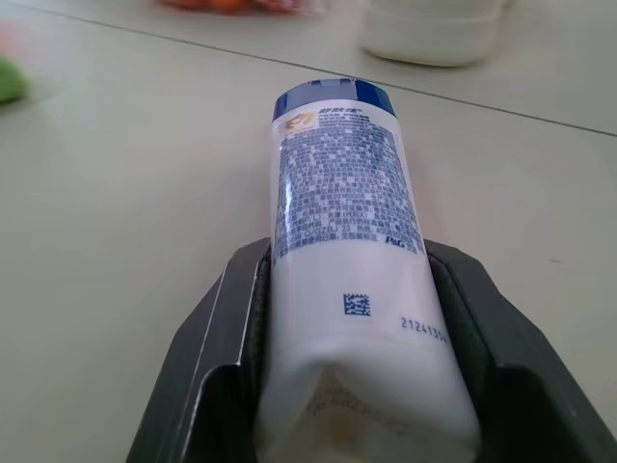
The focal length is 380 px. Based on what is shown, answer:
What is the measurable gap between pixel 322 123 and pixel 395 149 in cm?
2.1

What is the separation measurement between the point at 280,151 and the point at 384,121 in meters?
0.031

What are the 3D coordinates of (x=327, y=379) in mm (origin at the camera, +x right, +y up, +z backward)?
(4, -23, -59)

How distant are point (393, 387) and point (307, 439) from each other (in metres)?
0.018

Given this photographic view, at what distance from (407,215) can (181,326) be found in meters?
0.050

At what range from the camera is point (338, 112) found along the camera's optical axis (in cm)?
10.3

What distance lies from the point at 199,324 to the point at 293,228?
0.026m

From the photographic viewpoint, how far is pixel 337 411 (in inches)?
2.43

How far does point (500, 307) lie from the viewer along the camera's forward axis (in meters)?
0.064

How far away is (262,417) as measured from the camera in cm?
6.2

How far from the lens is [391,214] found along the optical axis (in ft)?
0.257

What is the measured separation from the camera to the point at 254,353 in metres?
0.062

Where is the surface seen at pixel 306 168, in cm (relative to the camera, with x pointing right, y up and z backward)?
(0.1, 1.5, -8.8)

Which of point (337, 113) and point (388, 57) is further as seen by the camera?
point (388, 57)

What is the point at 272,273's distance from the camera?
77 millimetres

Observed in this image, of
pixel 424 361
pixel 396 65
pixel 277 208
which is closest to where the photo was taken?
pixel 424 361

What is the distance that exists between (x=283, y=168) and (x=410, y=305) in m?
0.048

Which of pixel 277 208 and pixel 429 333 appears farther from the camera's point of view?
pixel 277 208

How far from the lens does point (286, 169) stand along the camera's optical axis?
0.093 meters

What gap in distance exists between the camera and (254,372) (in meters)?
0.061

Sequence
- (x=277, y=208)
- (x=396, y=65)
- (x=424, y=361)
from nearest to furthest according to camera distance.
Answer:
(x=424, y=361)
(x=277, y=208)
(x=396, y=65)

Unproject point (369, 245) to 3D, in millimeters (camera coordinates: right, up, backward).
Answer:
(12, -3, -71)

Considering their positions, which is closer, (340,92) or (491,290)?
(491,290)
